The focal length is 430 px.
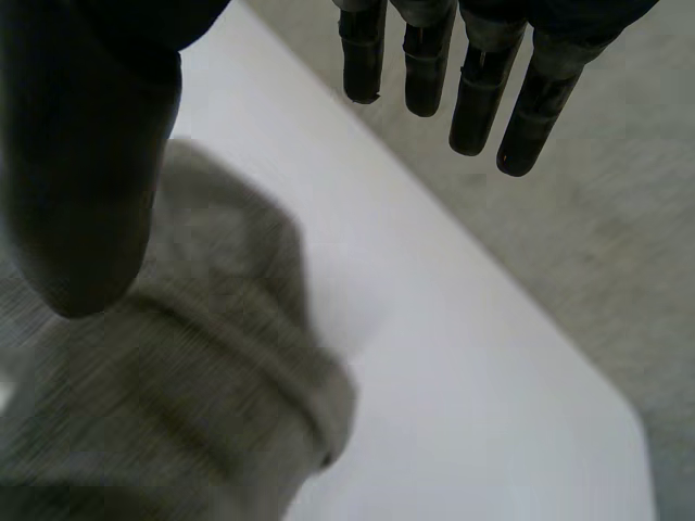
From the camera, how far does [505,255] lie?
2.261 ft

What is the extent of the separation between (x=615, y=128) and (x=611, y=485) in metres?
0.445

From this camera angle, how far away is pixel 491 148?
2.127 ft

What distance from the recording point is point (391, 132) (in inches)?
28.45

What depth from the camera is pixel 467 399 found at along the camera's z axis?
1.582 ft

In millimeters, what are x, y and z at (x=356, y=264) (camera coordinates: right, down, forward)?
(16, 9, 528)

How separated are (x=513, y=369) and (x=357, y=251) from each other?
0.827 ft

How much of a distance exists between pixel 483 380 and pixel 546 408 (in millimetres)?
93

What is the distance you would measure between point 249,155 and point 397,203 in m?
0.238

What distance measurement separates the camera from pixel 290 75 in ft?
2.297

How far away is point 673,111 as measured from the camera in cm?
53.2

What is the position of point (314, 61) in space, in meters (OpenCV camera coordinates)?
(-0.051, -0.345, 0.751)

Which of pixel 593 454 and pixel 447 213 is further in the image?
pixel 447 213

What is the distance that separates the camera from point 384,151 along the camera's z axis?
723mm

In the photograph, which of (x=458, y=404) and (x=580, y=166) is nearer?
(x=458, y=404)

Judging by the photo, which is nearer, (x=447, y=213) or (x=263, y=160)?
(x=263, y=160)

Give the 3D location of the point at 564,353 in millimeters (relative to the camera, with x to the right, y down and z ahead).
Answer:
(333, 146, 642)

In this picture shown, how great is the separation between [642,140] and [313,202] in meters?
0.439

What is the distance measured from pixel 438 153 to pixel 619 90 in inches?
10.05

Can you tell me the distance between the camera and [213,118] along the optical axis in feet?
1.733

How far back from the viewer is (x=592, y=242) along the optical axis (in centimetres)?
62.2
